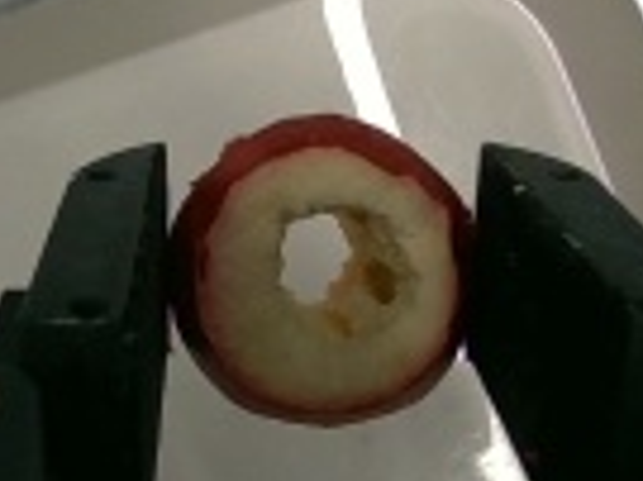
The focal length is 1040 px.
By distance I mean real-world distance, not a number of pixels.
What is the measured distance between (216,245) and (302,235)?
0.063 metres

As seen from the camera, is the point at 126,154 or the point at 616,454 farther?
the point at 126,154

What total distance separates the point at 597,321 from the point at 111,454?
0.115 ft

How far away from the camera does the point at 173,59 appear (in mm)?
153

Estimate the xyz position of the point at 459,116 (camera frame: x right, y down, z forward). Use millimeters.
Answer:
(20, -18, 153)

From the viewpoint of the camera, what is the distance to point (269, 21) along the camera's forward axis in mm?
153

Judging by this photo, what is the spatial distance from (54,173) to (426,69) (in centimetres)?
5.7

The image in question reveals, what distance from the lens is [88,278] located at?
74mm

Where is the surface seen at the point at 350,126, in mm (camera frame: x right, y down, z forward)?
(2, -10, 86)

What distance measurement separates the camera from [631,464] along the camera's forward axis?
7.4 centimetres

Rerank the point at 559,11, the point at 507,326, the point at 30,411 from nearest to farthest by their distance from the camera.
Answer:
1. the point at 30,411
2. the point at 507,326
3. the point at 559,11

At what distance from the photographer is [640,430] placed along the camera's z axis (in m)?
0.073

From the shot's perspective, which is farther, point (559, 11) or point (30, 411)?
point (559, 11)

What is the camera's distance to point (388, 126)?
0.501 feet

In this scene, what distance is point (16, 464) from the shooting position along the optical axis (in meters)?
0.061

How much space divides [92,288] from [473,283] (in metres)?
0.035

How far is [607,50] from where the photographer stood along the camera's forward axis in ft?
0.477
